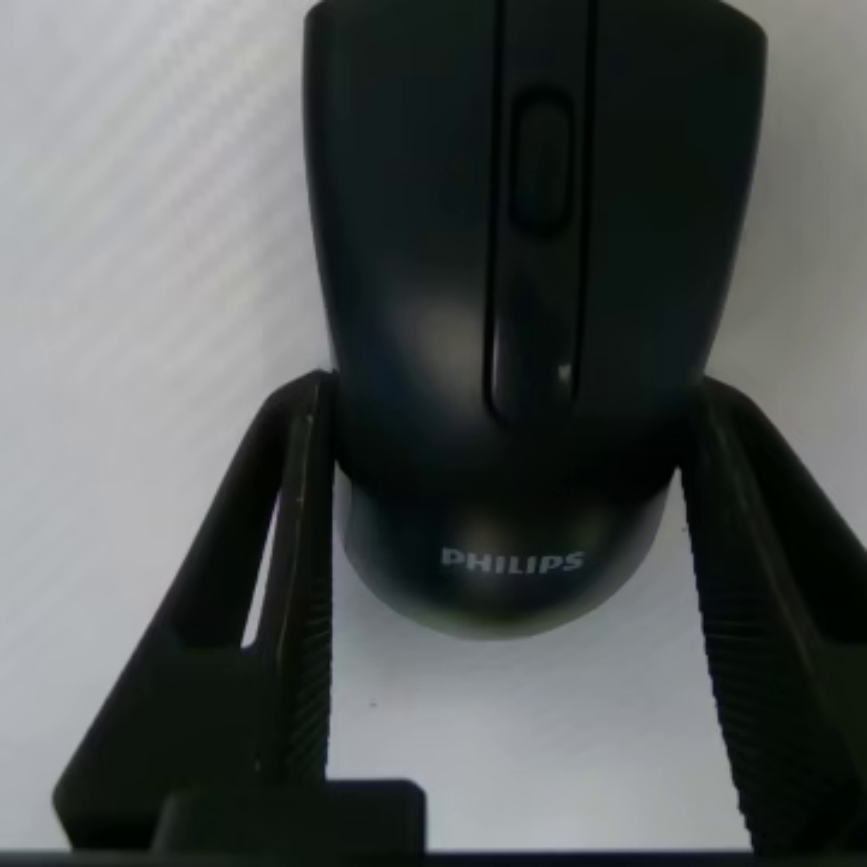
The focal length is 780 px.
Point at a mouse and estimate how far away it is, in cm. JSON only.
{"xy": [526, 217], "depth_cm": 9.2}
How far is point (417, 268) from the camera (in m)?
0.09
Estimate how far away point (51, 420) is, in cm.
13.8
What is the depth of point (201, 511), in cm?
14.6
